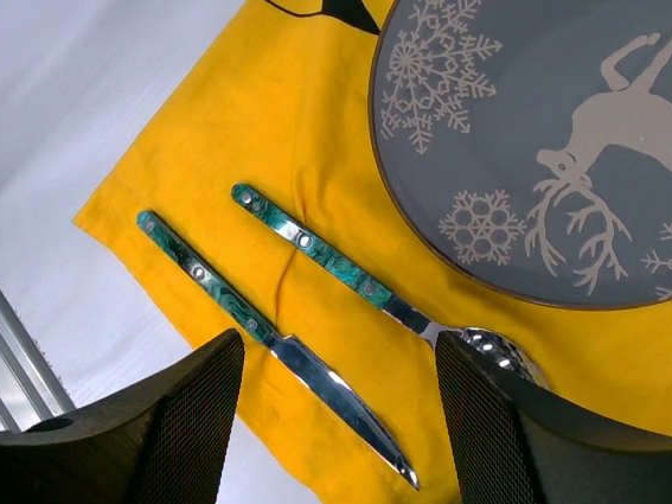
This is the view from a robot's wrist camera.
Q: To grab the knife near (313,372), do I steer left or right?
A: Left
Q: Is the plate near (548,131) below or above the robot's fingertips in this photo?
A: Above
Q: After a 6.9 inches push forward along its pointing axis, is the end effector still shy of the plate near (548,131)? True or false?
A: False
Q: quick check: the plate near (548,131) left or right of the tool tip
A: Right
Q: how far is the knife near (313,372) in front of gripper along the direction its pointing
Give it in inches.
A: 2.0 inches
